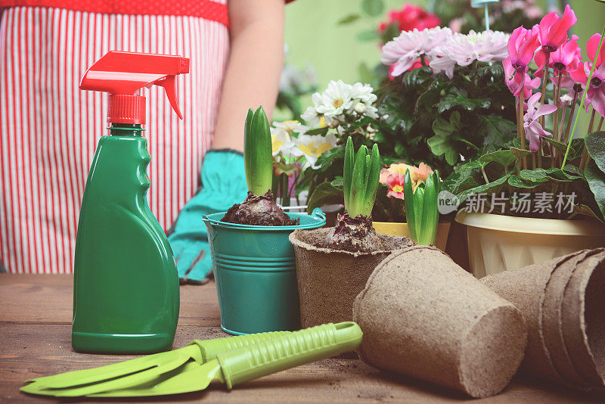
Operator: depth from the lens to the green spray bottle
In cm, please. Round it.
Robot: Maybe 63 cm.
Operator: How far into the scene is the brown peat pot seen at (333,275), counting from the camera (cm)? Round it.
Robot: Maybe 64 cm.
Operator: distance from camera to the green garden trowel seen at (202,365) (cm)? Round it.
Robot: It's 58 cm away.
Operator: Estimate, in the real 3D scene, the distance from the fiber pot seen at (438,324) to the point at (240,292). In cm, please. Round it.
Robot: Looks like 21 cm.
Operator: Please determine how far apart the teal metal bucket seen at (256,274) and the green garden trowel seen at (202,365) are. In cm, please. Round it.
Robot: Best guess: 13 cm.
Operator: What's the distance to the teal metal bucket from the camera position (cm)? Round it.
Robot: It's about 69 cm away.
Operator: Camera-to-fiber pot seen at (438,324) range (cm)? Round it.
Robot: That's 56 cm.
